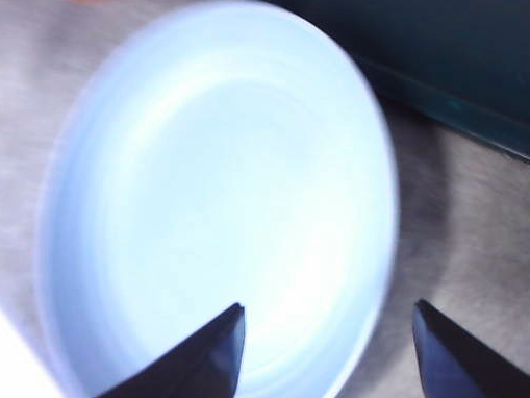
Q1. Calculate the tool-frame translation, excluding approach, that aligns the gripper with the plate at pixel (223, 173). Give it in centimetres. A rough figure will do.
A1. left: 5, then up: 0

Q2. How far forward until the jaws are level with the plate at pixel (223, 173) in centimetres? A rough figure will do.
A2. 12

